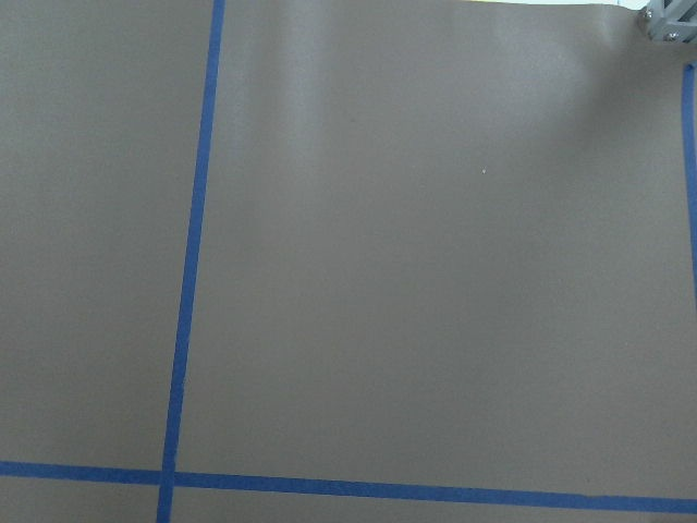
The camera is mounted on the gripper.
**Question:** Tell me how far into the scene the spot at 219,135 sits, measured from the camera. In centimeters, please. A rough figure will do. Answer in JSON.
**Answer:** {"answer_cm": 41}

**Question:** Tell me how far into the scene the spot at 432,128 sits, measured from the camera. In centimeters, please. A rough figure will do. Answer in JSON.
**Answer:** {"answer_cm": 41}

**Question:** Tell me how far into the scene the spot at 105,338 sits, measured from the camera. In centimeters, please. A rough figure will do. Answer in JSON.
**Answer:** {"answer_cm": 38}

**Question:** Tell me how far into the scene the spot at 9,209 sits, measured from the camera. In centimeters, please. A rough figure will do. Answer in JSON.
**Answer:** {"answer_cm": 40}

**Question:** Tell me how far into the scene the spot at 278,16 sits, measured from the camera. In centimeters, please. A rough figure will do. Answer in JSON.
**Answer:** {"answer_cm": 43}

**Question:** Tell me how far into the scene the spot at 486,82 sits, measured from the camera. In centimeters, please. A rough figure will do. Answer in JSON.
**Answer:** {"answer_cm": 42}

